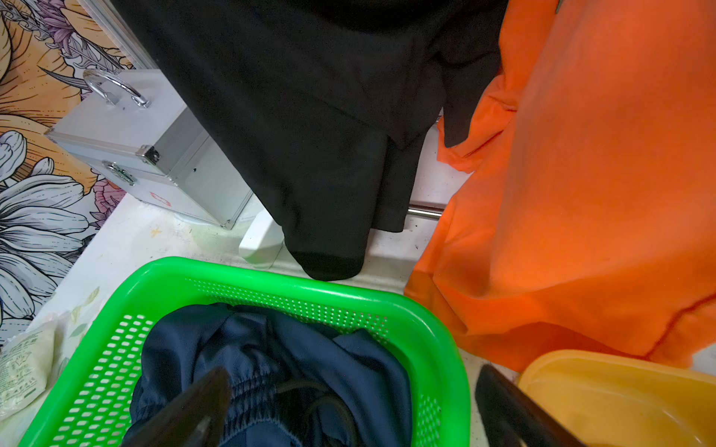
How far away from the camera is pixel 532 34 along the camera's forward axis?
0.23 m

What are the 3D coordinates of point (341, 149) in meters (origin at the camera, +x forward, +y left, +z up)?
(0.226, 0.009, 0.070)

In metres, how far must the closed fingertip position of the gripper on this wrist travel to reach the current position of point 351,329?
0.18

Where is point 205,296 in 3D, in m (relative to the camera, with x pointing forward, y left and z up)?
(0.322, 0.188, -0.075)

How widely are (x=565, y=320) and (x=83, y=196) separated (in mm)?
806

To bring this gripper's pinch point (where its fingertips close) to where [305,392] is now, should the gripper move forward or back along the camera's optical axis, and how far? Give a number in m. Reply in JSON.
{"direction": "forward", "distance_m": 0.128}

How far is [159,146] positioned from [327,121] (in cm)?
22.9

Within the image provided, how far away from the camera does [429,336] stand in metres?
0.20

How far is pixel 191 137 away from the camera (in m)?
0.33

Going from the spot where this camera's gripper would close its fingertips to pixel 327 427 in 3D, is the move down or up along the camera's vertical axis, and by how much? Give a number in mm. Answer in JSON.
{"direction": "down", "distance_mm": 112}

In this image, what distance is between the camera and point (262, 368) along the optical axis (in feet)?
0.71

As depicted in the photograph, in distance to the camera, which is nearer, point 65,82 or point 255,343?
point 255,343

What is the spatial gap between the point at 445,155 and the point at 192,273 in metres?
0.36

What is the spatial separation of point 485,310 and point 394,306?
0.281 ft

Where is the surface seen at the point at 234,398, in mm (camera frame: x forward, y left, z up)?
(201, 94, -123)

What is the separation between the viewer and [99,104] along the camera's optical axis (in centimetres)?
38.0

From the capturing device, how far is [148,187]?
1.270 feet

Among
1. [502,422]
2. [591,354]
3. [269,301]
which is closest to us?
[502,422]

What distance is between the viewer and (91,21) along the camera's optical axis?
1.636 ft

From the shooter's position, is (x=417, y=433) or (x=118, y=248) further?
(x=118, y=248)

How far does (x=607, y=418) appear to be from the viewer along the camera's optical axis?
8.48 inches

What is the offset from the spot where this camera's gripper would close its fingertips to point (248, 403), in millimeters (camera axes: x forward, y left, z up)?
(97, 80, -71)

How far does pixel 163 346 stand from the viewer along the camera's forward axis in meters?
0.25

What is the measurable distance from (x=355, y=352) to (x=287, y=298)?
0.08 m

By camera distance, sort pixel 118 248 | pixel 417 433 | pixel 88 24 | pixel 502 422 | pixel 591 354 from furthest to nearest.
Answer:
pixel 88 24, pixel 118 248, pixel 417 433, pixel 591 354, pixel 502 422

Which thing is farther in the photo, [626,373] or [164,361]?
[164,361]

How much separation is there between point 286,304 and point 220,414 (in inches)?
7.22
